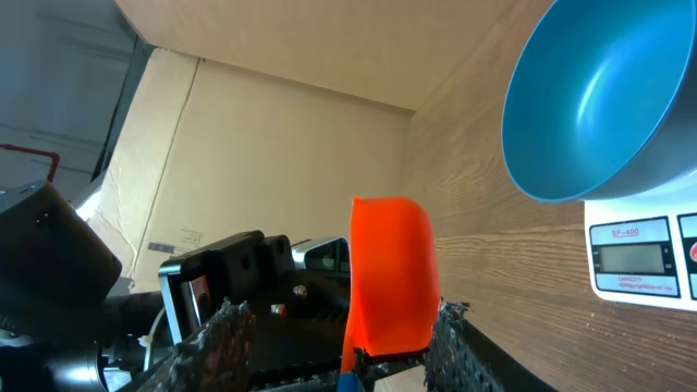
Q: For a narrow frame that holds only half the photo, left or right, which half should go in so the part of the white scale at (639, 224) is included?
A: right
Q: Suppose two copies of the white scale at (639, 224) slid sideways at the same speed in opposite directions. Which way, right or left, is the one that exits the photo first going?
A: right
